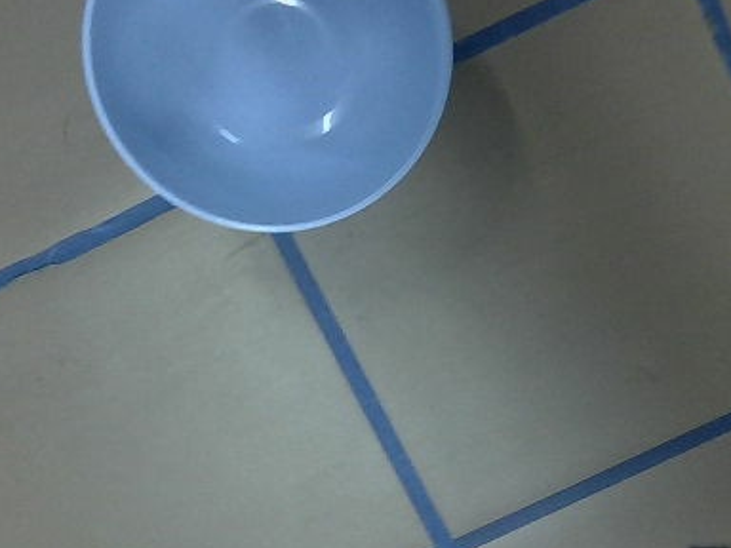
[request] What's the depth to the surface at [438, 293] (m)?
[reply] 0.451 meters
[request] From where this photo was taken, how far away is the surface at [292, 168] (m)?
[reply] 0.407 meters
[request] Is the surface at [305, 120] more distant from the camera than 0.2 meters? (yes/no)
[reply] yes
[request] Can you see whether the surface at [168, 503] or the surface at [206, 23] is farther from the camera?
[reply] the surface at [168, 503]
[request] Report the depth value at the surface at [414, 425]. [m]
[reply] 0.465 meters
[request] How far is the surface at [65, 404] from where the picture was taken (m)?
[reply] 0.449 meters
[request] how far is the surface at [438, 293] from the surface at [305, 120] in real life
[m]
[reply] 0.113 meters
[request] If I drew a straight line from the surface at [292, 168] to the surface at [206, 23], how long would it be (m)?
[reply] 0.075 meters
